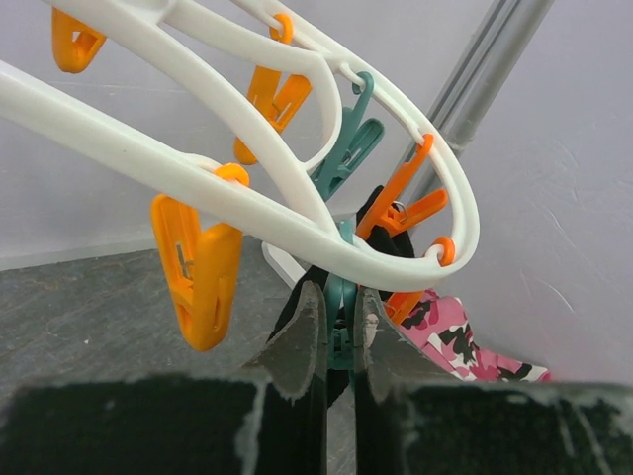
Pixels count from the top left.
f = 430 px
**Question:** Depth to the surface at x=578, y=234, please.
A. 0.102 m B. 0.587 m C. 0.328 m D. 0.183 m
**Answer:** B. 0.587 m

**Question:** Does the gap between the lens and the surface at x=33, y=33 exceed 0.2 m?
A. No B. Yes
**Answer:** B. Yes

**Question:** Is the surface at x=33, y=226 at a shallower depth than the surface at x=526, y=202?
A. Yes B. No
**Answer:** A. Yes

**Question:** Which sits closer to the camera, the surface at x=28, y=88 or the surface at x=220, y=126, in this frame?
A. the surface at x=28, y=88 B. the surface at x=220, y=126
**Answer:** A. the surface at x=28, y=88

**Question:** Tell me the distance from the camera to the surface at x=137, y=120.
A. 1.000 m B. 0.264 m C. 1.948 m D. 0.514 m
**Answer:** D. 0.514 m

